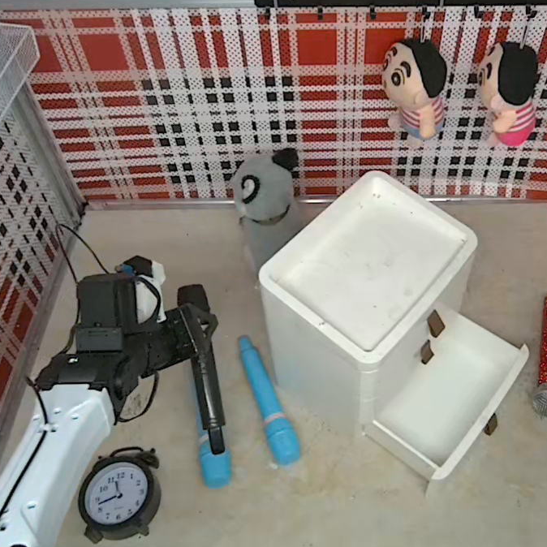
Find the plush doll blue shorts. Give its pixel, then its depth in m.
(415, 71), 0.929 m
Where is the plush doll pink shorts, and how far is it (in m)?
(509, 75), 0.956 m
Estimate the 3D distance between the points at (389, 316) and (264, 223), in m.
0.37
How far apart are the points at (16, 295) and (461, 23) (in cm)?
90.6
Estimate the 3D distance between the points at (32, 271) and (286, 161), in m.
0.54
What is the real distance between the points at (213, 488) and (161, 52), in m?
0.71
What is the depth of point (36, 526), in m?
0.44
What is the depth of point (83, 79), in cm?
105.4
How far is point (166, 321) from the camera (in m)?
0.75
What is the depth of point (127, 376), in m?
0.62
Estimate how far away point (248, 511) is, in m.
0.85
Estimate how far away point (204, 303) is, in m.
0.85
